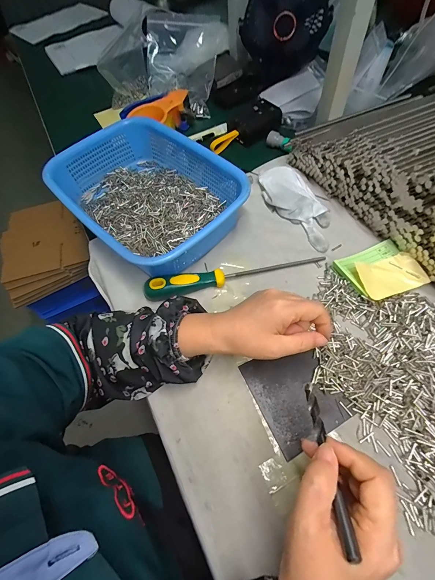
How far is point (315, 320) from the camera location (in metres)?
0.28

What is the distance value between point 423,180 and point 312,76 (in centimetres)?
40.6

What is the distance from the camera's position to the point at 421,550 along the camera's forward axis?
0.806 feet

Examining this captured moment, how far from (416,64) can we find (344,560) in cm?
70.1

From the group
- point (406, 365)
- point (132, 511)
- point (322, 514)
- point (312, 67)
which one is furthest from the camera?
point (312, 67)

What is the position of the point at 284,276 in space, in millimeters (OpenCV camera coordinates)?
(94, -19, 393)

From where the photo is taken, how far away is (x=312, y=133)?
1.481 ft

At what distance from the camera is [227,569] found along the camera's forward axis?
9.70 inches

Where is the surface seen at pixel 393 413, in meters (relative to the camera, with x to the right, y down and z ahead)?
(0.184, 0.129, 0.295)

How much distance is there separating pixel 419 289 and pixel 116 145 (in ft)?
1.70

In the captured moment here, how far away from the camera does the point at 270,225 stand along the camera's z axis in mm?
437

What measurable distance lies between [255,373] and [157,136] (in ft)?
1.37

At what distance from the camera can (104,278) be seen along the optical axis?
416mm

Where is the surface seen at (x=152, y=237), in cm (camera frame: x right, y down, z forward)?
(-9.9, -7.9, 42.5)

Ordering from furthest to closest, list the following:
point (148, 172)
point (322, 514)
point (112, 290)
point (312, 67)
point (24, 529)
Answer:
1. point (312, 67)
2. point (148, 172)
3. point (112, 290)
4. point (322, 514)
5. point (24, 529)

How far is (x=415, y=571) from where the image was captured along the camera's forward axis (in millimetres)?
240

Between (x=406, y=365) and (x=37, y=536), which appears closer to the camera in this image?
(x=37, y=536)

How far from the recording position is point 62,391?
253mm

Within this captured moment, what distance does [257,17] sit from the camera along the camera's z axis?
0.54 meters

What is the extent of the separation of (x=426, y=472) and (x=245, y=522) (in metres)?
0.18

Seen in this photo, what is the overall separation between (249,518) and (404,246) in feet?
1.22

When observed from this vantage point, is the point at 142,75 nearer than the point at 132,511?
No

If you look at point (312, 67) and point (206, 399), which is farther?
point (312, 67)
